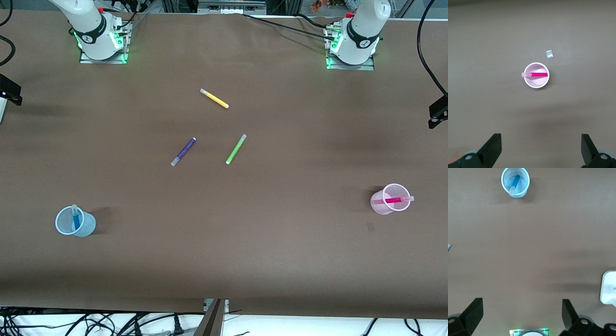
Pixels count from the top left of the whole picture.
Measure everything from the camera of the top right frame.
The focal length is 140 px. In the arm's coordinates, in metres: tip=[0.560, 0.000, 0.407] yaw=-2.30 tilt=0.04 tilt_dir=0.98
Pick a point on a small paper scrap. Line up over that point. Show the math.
Small paper scrap: pixel (549, 54)
Spot straight below the gripper: (552, 91)
Offset right in the picture ≈ -0.008 m
Offset up in the picture ≈ 0.153 m
Picture right, in the arm's axes = (cos(yaw), sin(yaw)) = (cos(-2.30), sin(-2.30)) = (-0.666, -0.746)
Picture up, in the arm's axes = (-sin(yaw), cos(yaw)) = (0.746, -0.666)
Move = offset right · picture right + offset up · picture up = -0.008 · (-0.666, -0.746) + 0.153 · (0.746, -0.666) = (0.119, -0.096) m
New position = tip + move = (0.560, 0.000) + (0.119, -0.096) = (0.679, -0.096) m
Length of the move = √(0.119² + (-0.096)²) = 0.153 m
Lined up to begin with (within 0.02 m)? 0.153 ≥ 0.02, so no
